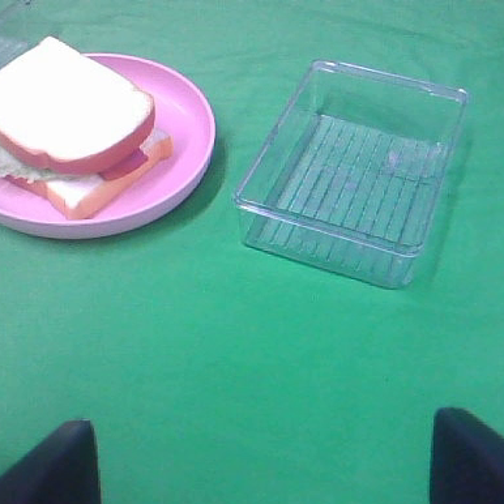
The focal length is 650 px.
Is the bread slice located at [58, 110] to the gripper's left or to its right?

left

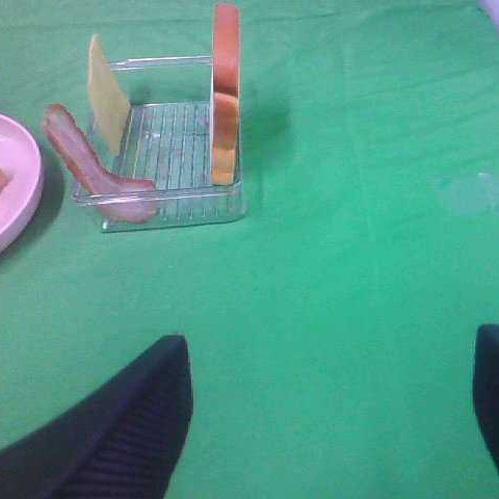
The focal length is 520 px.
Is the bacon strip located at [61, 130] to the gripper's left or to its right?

left

